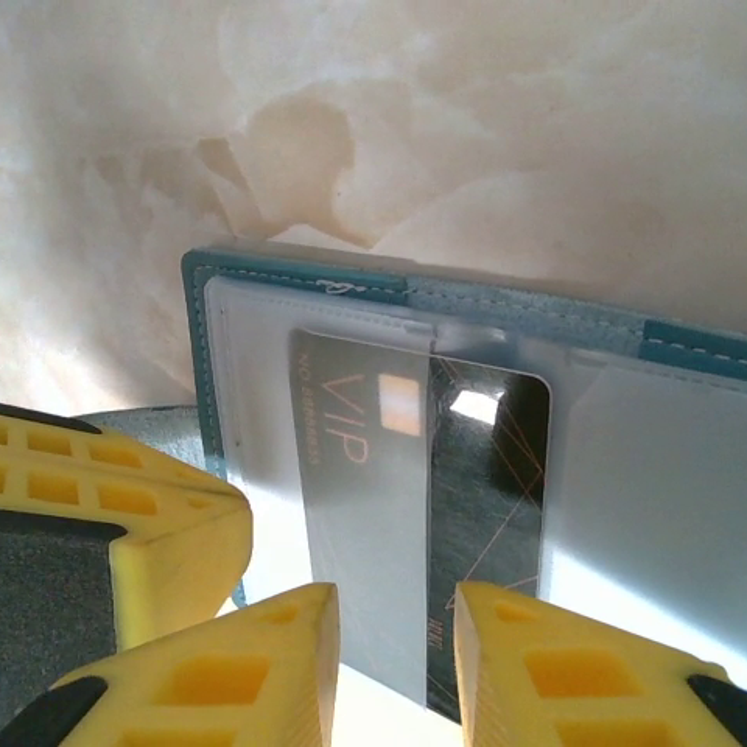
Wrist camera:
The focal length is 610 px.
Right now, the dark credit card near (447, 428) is 1.3 inches from the gripper tips.
